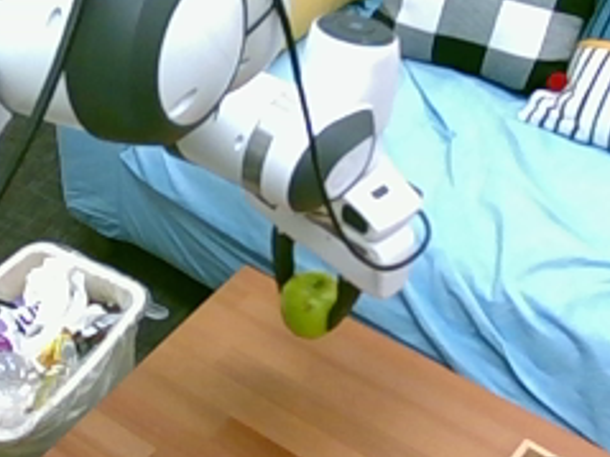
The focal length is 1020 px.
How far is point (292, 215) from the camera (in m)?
1.03
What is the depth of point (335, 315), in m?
1.06
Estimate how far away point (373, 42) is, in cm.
83.4
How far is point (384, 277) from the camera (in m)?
0.95
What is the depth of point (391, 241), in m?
0.94
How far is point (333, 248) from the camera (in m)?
1.00
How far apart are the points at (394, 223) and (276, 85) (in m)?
0.17
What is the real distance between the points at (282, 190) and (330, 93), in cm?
8.7
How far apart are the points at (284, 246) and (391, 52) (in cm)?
27.9
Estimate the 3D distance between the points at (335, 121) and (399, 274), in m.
0.21
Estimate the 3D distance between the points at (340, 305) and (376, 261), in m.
0.11
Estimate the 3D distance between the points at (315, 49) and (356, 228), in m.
0.17
